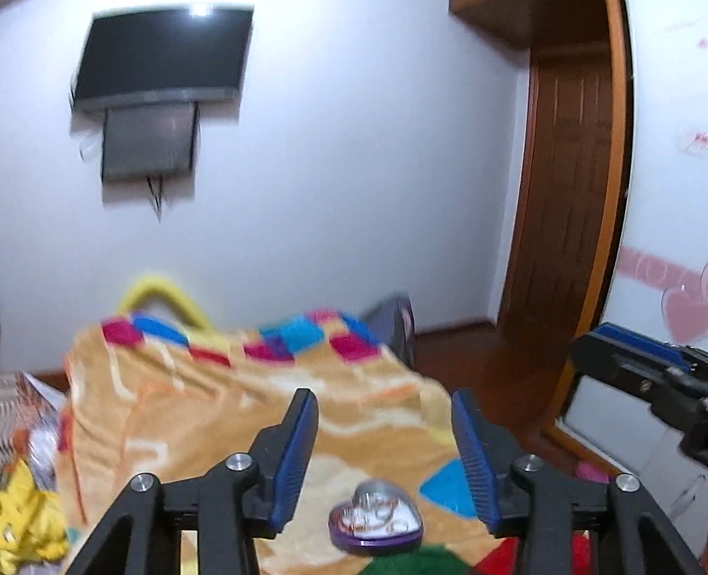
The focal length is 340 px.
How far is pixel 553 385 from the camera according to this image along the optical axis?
5.313 ft

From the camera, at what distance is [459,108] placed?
167.8 cm

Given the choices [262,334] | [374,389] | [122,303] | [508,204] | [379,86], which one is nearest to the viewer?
[374,389]

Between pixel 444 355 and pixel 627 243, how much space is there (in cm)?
126.6

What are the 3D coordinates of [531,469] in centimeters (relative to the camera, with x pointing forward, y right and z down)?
(7.0, 4.5, 4.6)

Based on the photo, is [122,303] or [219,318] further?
[219,318]

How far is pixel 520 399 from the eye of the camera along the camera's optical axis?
59.67 inches

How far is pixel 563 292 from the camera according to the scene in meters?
1.718

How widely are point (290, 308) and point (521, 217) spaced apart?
1.525 m

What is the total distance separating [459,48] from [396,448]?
6.678ft

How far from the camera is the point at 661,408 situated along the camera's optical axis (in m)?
0.079

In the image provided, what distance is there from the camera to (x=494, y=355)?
1971mm

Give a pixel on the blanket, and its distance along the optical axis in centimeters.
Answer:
(229, 397), 52.9 centimeters

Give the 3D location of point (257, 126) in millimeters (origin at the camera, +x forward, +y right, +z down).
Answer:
(1290, -415, -680)

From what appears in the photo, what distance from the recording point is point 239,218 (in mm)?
1383

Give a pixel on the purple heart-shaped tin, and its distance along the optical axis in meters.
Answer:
(375, 518), 0.310 meters

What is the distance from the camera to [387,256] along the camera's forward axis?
69.68 inches

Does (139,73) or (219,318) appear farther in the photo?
(219,318)

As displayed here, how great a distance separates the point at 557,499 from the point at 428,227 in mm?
1851
